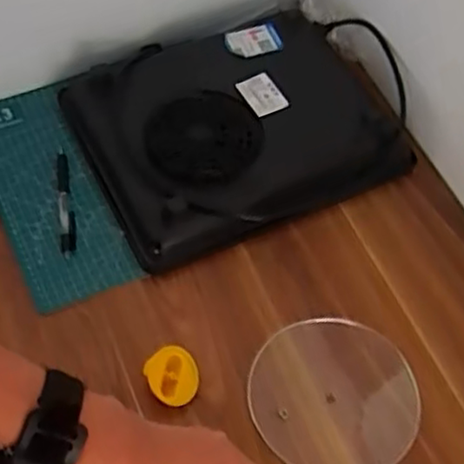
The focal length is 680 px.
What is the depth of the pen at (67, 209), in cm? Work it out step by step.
Edge pixels: (62, 149), (68, 255)
Real span across the view ≈ 11.8 cm
Span in pixels = sqrt((68 - 62)^2 + (255 - 149)^2) = 106 px
Distance = focal length * real span / span in pixels = 680 * 11.8 / 106 = 75.7 cm
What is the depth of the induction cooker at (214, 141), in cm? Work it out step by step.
Edge pixels: (122, 228), (405, 114)
Real span across the view ≈ 35.7 cm
Span in pixels = sqrt((405 - 122)^2 + (228 - 114)^2) = 305 px
Distance = focal length * real span / span in pixels = 680 * 35.7 / 305 = 79.6 cm
